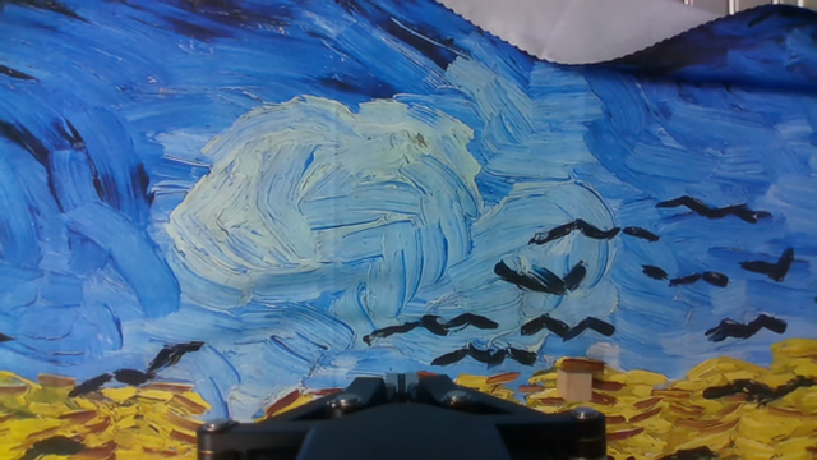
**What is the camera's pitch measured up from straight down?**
7°

